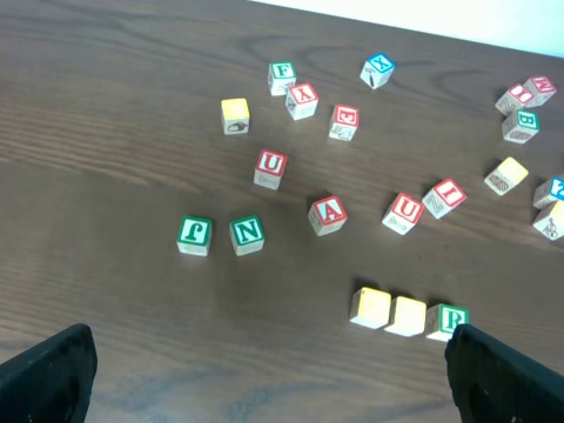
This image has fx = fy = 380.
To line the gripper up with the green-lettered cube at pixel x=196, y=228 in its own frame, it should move 71 millimeters to the left and 113 millimeters down.
